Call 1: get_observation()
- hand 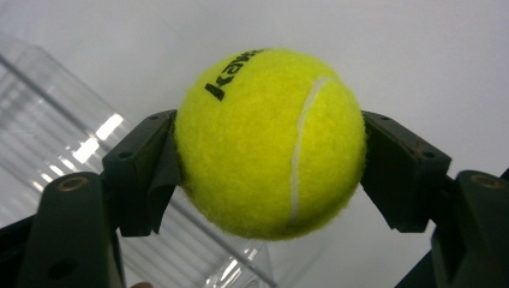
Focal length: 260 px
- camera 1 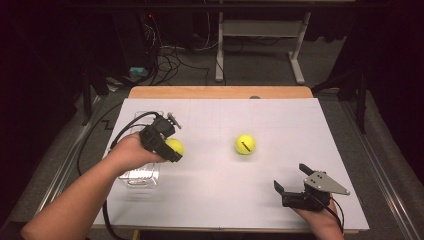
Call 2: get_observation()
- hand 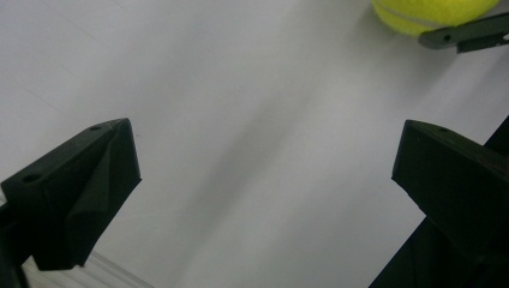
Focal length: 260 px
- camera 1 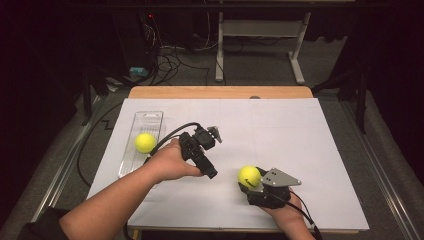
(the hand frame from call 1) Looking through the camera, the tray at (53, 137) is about 8 inches away.
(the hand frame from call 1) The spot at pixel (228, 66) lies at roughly 3 inches from the camera.
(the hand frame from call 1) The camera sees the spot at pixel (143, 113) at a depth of 8 inches.
